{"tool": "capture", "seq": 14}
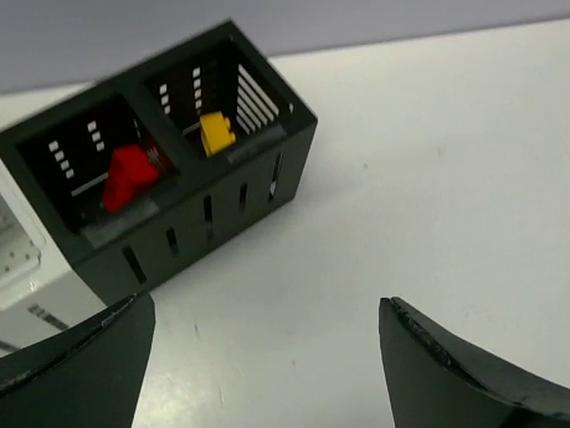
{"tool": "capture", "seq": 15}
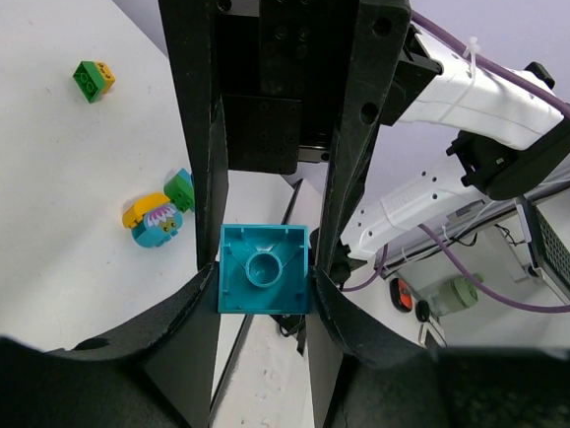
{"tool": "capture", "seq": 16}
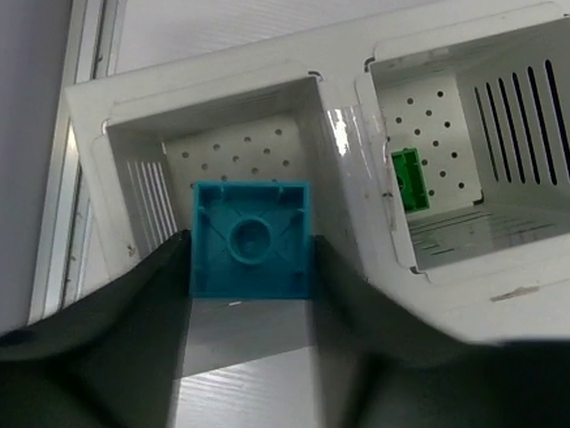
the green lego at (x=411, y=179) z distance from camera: 27 centimeters
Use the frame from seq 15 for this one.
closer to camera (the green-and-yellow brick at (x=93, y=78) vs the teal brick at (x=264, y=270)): The teal brick
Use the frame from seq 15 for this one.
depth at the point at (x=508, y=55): 64 centimeters
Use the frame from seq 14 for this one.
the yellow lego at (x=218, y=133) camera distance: 41 centimeters
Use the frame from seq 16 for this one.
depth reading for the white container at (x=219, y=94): 17 centimeters
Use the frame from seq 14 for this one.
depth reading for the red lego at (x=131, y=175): 35 centimeters
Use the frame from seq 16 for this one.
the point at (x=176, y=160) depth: 28 centimeters
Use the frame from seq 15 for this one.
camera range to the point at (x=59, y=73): 53 centimeters
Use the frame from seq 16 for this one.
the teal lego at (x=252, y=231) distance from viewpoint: 14 centimeters
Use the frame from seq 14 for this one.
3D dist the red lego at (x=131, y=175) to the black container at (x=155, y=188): 6 centimeters
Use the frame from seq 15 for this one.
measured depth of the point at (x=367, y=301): 85 centimeters
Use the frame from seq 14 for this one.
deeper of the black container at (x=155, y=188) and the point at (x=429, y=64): The point at (x=429, y=64)
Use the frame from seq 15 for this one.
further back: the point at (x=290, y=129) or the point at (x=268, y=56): The point at (x=290, y=129)
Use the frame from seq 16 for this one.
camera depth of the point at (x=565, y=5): 18 centimeters
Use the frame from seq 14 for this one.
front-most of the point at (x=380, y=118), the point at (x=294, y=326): The point at (x=294, y=326)
